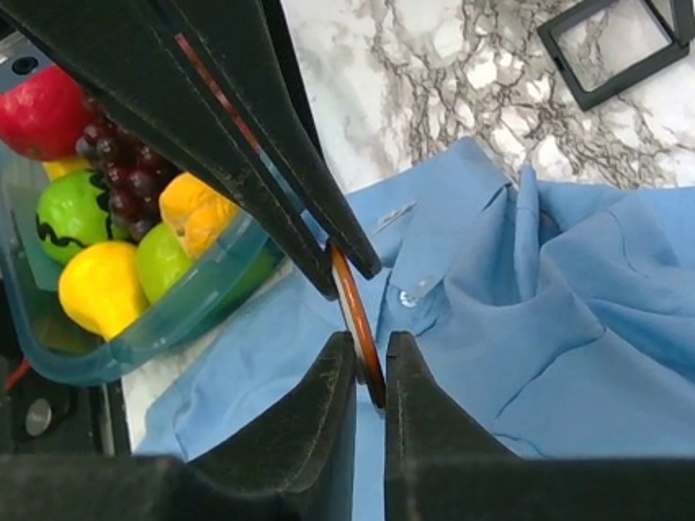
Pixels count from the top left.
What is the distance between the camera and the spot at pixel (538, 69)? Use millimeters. 408 mm
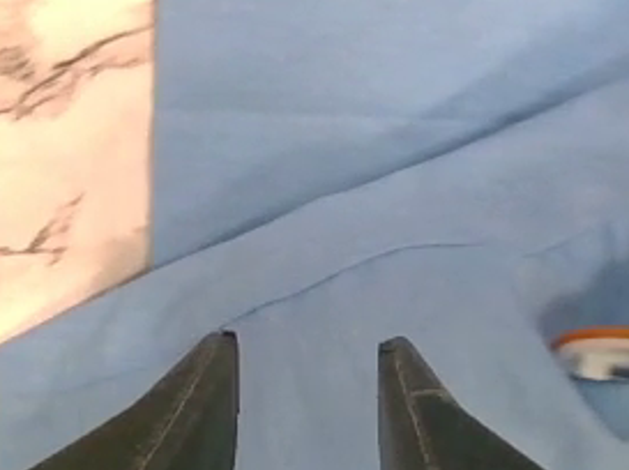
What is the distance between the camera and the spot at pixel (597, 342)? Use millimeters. 195 mm
